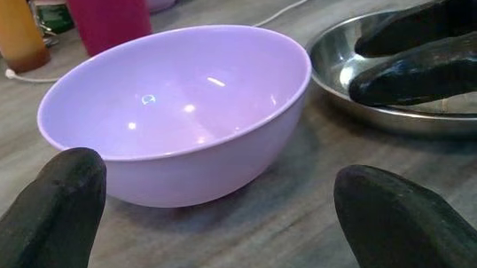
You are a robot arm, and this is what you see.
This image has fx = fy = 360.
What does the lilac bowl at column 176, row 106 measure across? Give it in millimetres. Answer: That'd be about 113 mm.
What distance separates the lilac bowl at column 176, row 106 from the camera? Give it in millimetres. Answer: Estimated at 255 mm.
